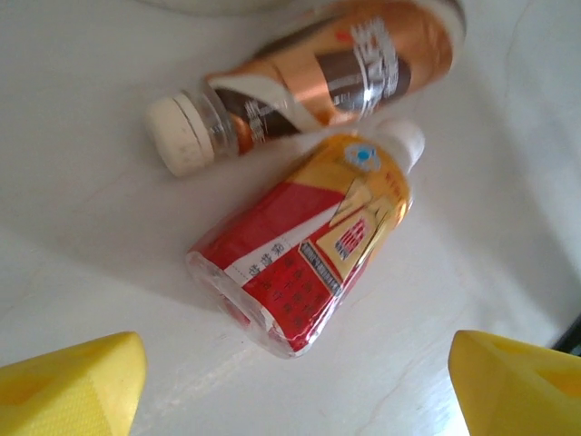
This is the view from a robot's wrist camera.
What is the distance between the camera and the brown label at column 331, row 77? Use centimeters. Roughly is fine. roughly 15 cm
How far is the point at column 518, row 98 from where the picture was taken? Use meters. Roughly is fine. roughly 0.32 m
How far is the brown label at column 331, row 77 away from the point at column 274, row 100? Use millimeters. roughly 27 mm
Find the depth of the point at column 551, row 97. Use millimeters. roughly 350 mm
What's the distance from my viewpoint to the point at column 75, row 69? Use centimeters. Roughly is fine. roughly 15 cm
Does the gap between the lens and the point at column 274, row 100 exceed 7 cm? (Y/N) Y
